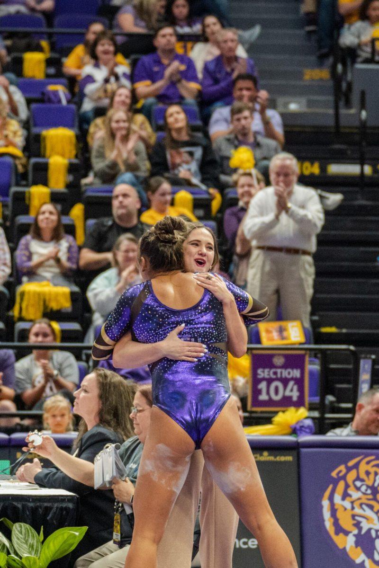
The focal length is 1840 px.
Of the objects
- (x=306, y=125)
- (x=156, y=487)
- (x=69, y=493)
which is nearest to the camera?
(x=156, y=487)

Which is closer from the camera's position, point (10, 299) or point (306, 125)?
point (10, 299)

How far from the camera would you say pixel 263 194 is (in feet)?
51.3

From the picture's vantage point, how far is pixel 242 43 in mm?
22400

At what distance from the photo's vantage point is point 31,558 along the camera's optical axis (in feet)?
25.5

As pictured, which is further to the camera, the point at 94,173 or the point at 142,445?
the point at 94,173

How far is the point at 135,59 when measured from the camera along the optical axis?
68.8 ft

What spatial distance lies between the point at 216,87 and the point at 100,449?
38.7 ft

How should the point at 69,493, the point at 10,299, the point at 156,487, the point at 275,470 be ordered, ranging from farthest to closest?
the point at 10,299
the point at 275,470
the point at 69,493
the point at 156,487

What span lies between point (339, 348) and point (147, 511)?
547 cm

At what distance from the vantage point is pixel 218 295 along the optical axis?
290 inches

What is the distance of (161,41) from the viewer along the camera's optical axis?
1996cm

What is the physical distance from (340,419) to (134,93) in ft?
25.4

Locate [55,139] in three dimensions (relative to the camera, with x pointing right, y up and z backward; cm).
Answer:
(-132, 143, -1820)

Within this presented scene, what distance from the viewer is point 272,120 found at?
765 inches

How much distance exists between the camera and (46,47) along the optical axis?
2161 cm

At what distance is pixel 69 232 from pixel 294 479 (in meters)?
6.88

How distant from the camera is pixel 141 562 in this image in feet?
22.6

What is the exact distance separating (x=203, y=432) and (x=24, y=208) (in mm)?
10020

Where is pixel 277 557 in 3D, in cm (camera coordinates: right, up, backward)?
(33, -103, -692)

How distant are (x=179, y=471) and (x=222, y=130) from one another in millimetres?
12106

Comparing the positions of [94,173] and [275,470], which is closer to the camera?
[275,470]

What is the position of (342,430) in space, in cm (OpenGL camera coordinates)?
(96, -92, -1158)
